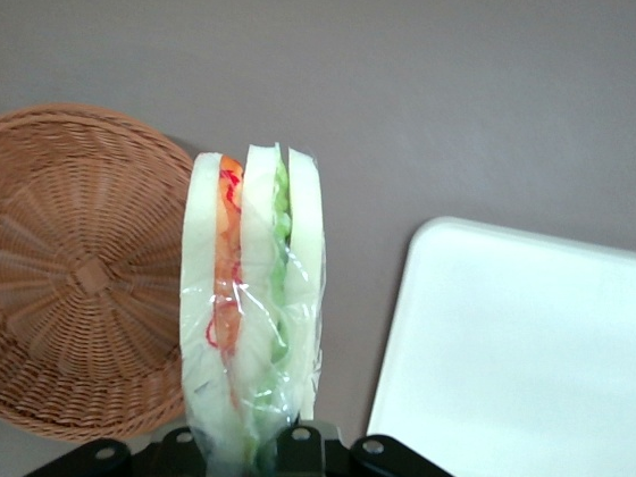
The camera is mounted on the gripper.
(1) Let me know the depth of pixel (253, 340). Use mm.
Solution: 117 mm
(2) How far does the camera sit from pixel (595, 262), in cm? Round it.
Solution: 42 cm
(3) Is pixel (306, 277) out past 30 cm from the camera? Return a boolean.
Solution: False
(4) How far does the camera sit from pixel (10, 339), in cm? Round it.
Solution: 42 cm
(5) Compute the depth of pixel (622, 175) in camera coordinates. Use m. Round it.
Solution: 0.41 m
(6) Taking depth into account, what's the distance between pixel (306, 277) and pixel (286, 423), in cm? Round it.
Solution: 4 cm
